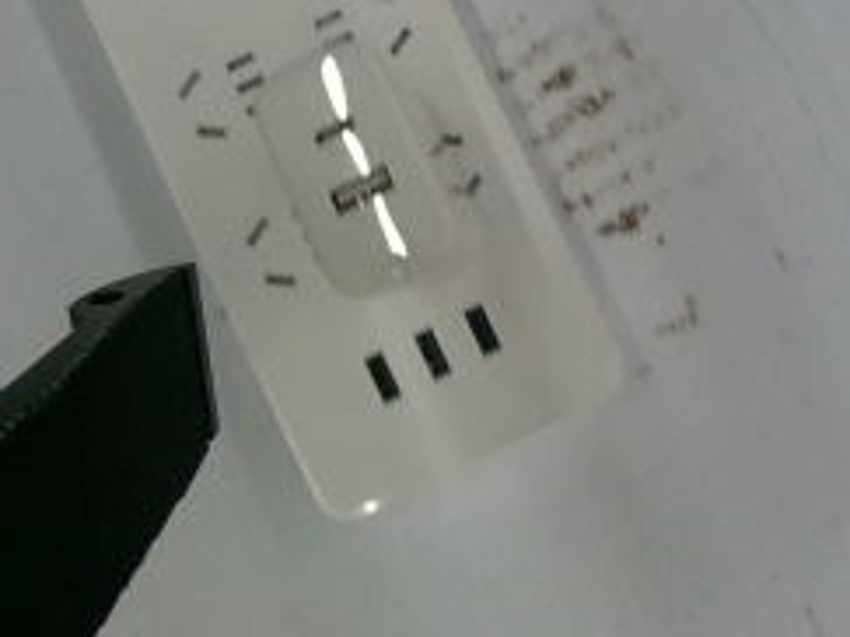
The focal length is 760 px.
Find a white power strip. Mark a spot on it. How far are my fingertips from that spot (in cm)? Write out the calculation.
Where the fingertips would meet: pixel (548, 288), depth ≈ 11.2 cm
White power strip: pixel (390, 264), depth ≈ 19.3 cm
Ahead = object depth − fingertip depth = 19.3 − 11.2 = 8.1 cm
Right of the fingertips ≈ -3.4 cm
Down from the fingertips ≈ -0.1 cm
Total distance = √(ahead² + right² + down²) = √(8.1² + (-3.4)² + (-0.1)²) = 8.8 cm
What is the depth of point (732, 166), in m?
0.222
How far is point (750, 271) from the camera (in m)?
0.221
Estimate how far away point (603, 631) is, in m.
0.219
